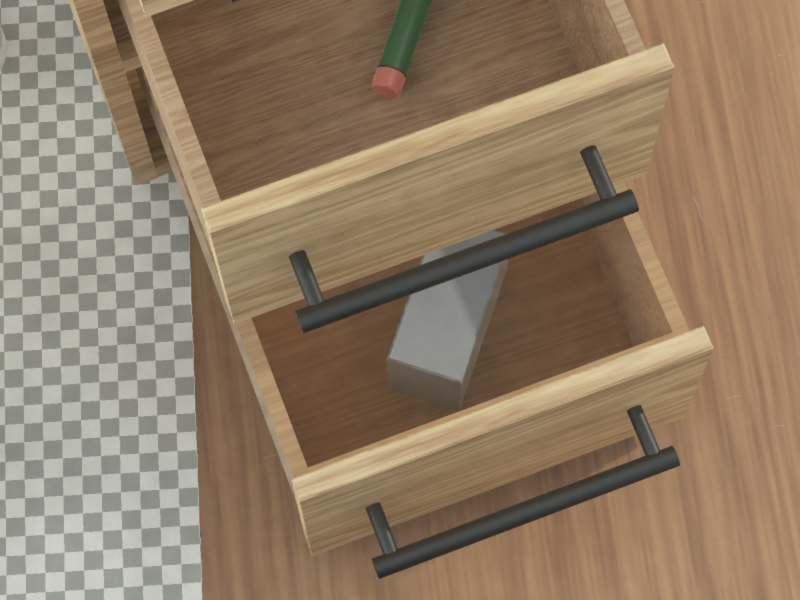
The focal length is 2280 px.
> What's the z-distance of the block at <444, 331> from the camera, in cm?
Roughly 116.2 cm.
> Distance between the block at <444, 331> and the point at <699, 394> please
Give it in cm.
Roughly 15.8 cm.
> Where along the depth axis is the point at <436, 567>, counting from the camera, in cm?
Close to 120.2 cm.
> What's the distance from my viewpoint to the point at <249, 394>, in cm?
Looks like 123.1 cm.
